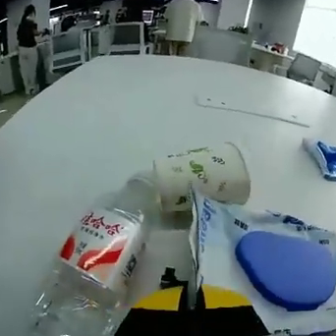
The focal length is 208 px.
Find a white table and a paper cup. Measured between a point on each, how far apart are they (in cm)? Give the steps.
White table: at (68, 128), depth ≈ 30.1 cm
Paper cup: at (204, 174), depth ≈ 17.7 cm
Offset in the image plane ≈ 24.7 cm
Depth offset = 30.1 − 17.7 = 12.4 cm
Total distance = √(offset in the image plane² + depth offset²) = √(24.7² + 12.4²) = 27.6 cm
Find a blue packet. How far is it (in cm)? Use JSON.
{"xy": [333, 158], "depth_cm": 32.0}
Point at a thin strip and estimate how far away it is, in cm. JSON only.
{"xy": [255, 112], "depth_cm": 43.0}
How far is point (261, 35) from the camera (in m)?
3.931
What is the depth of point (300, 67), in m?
2.251
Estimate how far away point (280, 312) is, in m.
0.120
